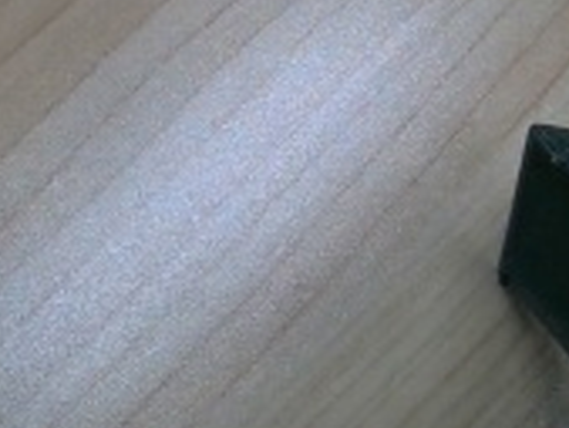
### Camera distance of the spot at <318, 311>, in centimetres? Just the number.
10.4

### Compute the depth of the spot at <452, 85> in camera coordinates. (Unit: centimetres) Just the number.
12.2

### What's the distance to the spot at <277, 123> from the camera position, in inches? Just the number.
4.5

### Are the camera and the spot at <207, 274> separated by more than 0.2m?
nope

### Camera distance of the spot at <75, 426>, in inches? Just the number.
3.6

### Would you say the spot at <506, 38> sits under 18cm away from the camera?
yep

